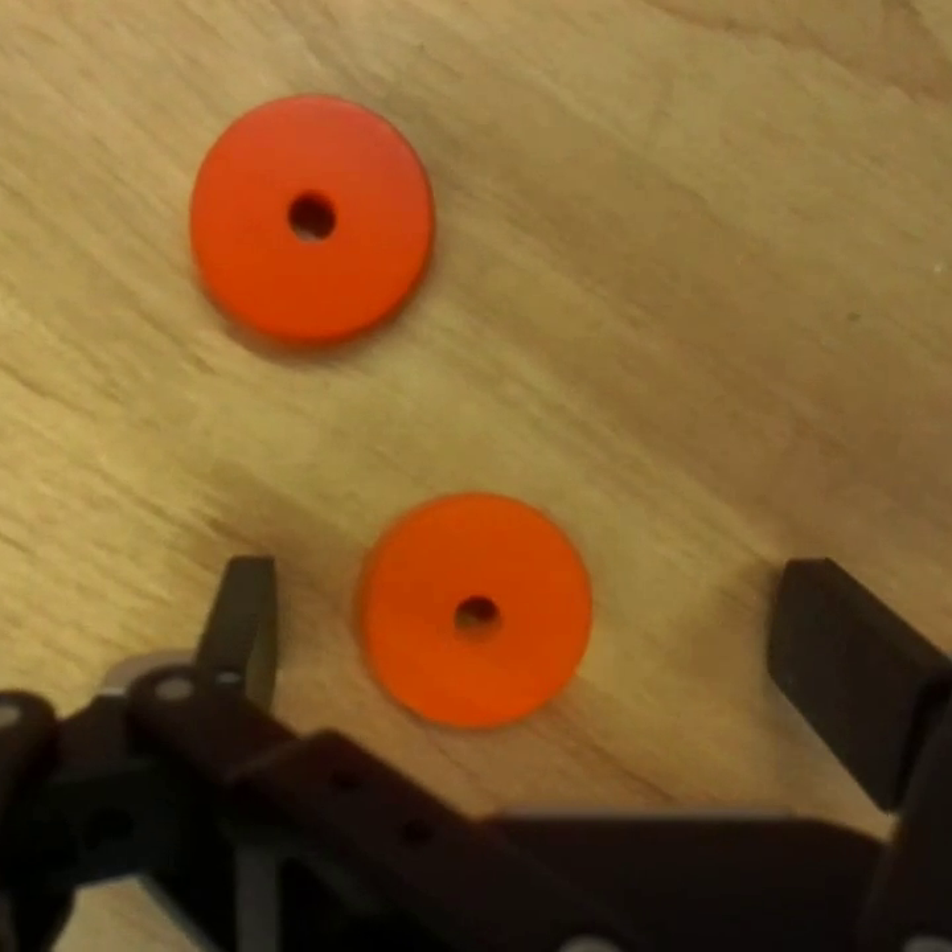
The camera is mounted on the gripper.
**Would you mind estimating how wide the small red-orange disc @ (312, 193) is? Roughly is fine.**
Around 4 centimetres.

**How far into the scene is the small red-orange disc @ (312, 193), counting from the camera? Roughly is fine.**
Around 14 centimetres.

